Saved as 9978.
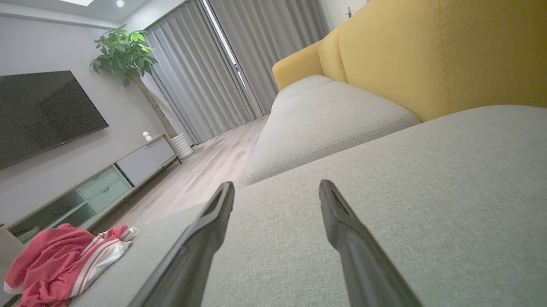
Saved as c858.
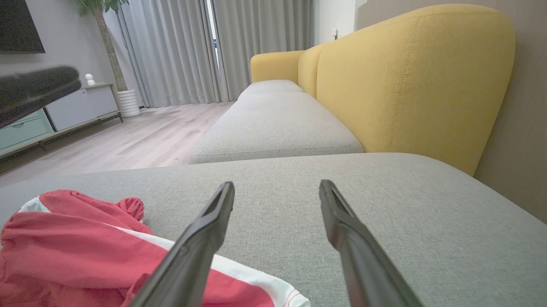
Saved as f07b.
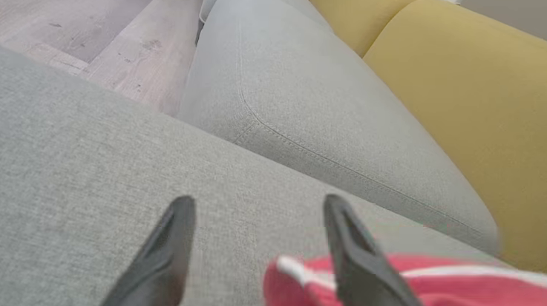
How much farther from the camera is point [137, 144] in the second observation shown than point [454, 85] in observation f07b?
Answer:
0.84 meters.
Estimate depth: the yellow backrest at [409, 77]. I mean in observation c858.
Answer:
0.50 meters.
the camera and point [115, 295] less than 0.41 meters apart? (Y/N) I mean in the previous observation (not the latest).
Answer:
Y.
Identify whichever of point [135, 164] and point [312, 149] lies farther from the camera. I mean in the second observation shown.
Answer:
Point [135, 164].
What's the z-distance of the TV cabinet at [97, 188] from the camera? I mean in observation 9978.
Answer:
1.91 meters.
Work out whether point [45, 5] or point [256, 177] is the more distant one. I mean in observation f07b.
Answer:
Point [45, 5].
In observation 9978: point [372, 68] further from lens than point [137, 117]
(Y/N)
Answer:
N.
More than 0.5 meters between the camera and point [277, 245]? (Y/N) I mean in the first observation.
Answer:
N.
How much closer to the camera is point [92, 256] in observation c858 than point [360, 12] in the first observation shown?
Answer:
0.73 meters.
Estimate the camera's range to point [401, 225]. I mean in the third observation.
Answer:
0.34 meters.
